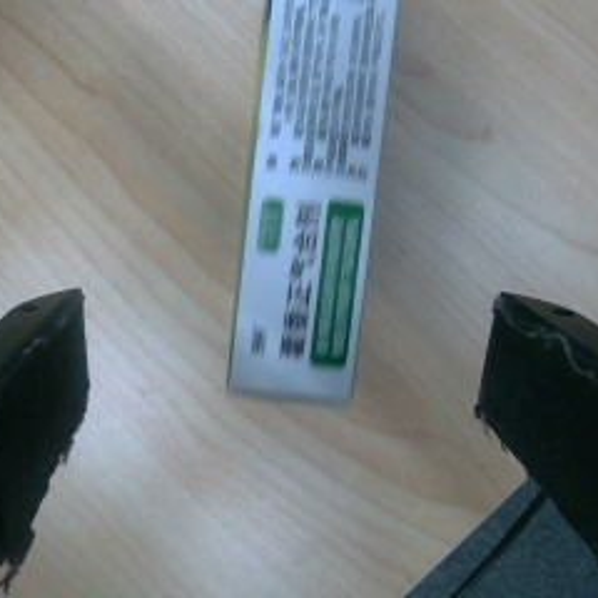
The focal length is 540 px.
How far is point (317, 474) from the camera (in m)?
0.21
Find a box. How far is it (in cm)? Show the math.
Pixel: (330, 36)
Edges: (249, 189), (373, 203)
Apparent size = sqrt((373 - 249)**2 + (203 - 189)**2) = 125 px
Actual size ~ 2.7 cm
Depth = focal length * actual size / apparent size = 540 * 2.7 / 125 = 11.7 cm
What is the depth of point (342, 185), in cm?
11.6
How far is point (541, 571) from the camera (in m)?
0.88
